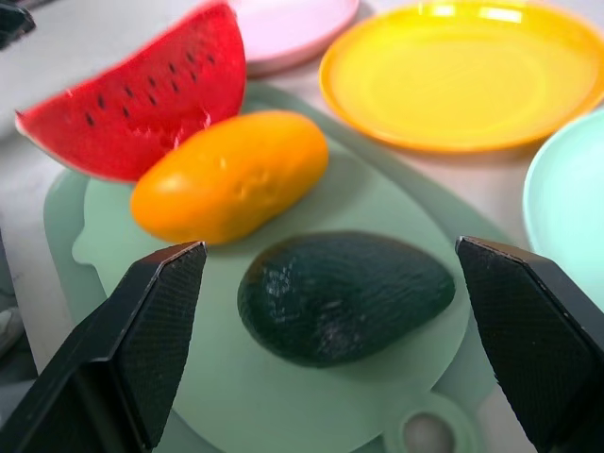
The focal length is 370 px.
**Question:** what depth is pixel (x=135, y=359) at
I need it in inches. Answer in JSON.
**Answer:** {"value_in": 2.4}

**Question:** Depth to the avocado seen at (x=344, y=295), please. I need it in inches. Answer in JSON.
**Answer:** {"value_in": 5.3}

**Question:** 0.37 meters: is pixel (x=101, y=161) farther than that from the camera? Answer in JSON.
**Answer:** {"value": false}

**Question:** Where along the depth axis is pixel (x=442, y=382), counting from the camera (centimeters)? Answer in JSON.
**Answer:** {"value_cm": 15.0}

